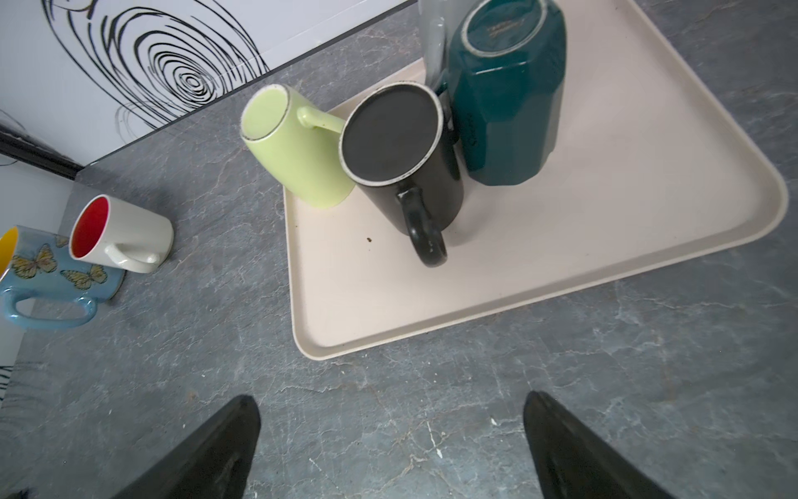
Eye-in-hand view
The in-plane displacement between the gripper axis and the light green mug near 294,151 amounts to 9 cm to the left and 5 cm up.
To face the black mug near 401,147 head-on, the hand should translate 1 cm to the right and 6 cm up.
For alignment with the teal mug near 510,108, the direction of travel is right.
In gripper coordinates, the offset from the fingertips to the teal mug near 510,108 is 7 cm to the right, 8 cm up and 13 cm forward.
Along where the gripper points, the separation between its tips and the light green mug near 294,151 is 19 cm.
